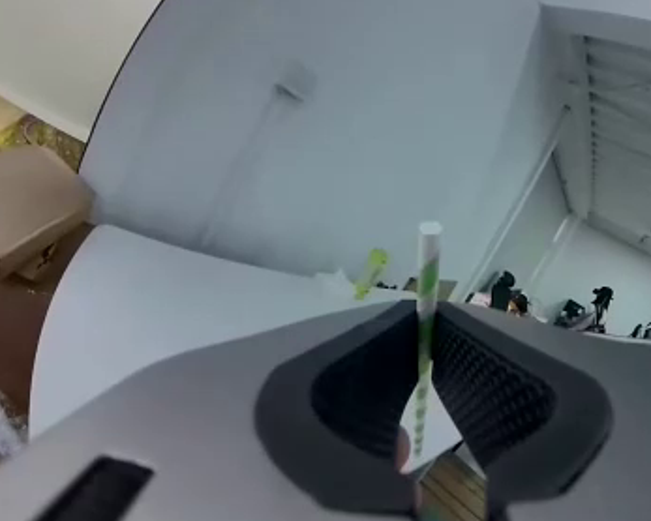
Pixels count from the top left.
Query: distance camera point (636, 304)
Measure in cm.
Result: 346.1 centimeters
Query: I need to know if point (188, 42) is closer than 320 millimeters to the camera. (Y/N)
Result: N
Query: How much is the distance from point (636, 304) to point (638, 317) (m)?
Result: 0.271 meters
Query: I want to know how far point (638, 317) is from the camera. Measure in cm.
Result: 344.8 centimeters
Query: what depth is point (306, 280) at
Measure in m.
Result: 0.915 meters
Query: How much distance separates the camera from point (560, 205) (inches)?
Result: 140.0 inches
